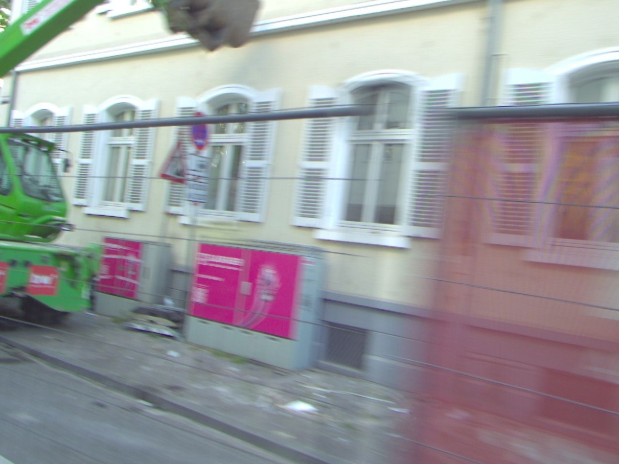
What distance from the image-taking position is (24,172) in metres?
8.04

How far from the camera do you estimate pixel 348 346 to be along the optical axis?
22.7 feet

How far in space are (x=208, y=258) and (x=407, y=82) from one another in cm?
630

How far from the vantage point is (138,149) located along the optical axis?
9.69 meters

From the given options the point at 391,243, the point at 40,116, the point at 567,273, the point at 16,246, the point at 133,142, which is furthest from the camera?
the point at 40,116

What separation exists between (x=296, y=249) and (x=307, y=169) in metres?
1.32

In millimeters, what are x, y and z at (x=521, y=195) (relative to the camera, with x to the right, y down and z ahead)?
(583, -94, 1371)

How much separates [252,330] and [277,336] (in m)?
0.42

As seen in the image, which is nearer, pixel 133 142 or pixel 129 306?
pixel 129 306

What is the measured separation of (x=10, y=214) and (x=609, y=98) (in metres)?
8.46

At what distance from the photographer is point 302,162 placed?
7.55 m

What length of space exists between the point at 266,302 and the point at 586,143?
5.84 meters

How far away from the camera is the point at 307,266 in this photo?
21.8 feet

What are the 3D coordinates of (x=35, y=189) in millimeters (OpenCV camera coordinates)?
(-4362, -634, 8247)

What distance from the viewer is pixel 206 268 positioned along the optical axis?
754cm

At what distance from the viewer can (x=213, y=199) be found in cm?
885

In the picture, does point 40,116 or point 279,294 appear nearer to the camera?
point 279,294

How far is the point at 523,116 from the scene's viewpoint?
1.35 metres

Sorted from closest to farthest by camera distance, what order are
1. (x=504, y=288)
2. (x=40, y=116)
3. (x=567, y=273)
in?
(x=567, y=273), (x=504, y=288), (x=40, y=116)

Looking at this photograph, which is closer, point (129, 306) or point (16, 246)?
point (16, 246)

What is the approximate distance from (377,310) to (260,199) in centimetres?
257

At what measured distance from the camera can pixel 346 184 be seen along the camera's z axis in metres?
7.33

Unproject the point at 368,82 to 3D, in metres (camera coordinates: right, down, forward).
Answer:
(0.19, -0.46, 1.64)
